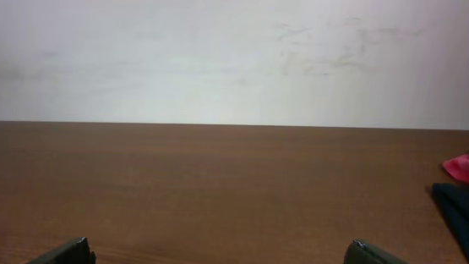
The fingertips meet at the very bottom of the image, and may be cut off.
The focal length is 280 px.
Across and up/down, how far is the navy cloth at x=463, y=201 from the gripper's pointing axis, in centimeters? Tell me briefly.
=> Shift 30.6 centimeters to the right and 12.7 centimeters down.
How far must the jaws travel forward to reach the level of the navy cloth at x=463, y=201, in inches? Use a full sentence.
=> The along-axis distance from the fingertips to the navy cloth at x=463, y=201 works out to 8.4 inches.
